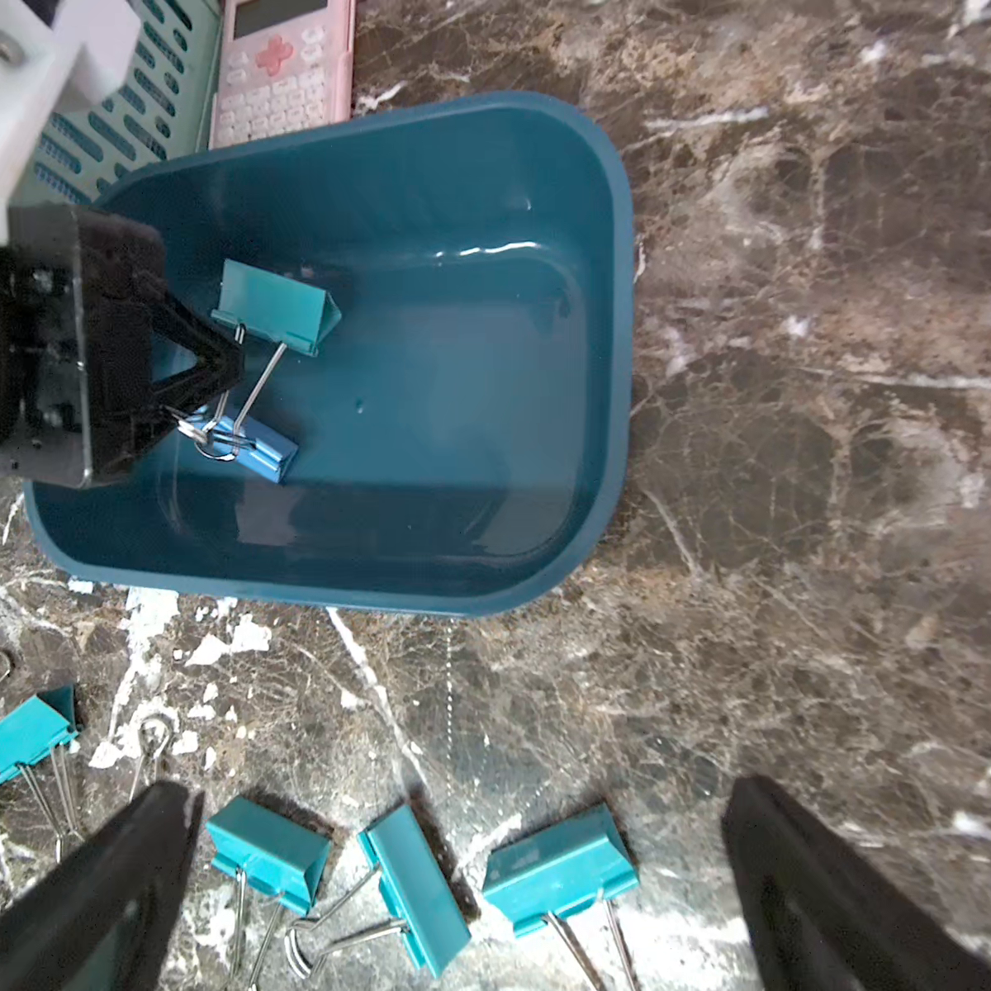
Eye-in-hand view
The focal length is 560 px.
Q: If a hand at the photo's centre retreats from the pink calculator @ (285, 87), does it go left or right?
A: right
Q: Suppose the robot spins its wrist half a turn around the camera's viewing axis. Would the pink calculator @ (285, 87) then appear left or right of the teal folded-metal binder clip @ (566, 869)?
A: right
Q: Does the pink calculator @ (285, 87) fail to be farther from the camera than the teal folded-metal binder clip @ (566, 869)?
A: no
Q: If a flash went off at the camera, which object would its light reach last, the pink calculator @ (285, 87) or the teal folded-metal binder clip @ (566, 869)?
A: the pink calculator
